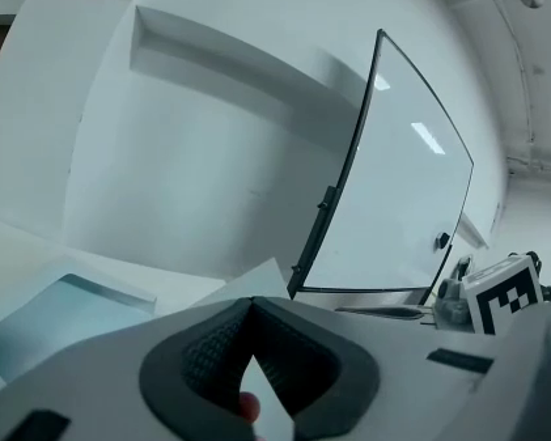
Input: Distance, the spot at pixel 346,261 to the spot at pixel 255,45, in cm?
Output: ~74.2 cm
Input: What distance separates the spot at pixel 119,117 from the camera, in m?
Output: ~0.481 m
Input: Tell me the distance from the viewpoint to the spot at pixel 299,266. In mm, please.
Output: ~588 mm
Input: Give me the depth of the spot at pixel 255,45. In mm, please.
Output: ~459 mm
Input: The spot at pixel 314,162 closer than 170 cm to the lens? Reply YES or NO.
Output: YES
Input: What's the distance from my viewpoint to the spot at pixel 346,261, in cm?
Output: ~65.8 cm
